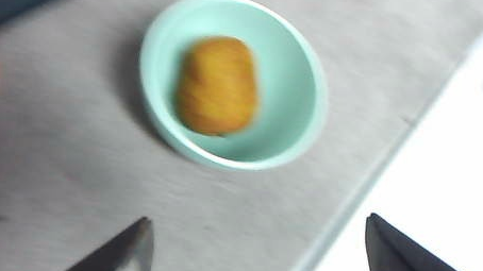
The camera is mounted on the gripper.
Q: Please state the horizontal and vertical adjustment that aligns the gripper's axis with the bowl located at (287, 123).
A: 1.8 centimetres to the right, 5.4 centimetres down
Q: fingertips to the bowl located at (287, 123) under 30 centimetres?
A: yes
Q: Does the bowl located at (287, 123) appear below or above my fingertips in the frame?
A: above
